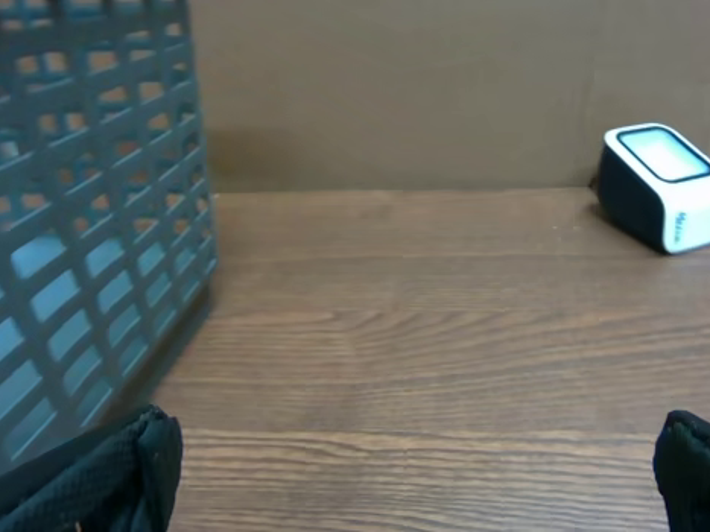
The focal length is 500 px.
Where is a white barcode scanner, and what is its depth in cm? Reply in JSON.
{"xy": [666, 190], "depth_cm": 44.8}
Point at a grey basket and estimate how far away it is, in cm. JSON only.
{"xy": [67, 242], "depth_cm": 22.7}
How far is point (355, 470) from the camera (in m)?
0.279
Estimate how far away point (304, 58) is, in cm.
56.8
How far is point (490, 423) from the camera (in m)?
0.305
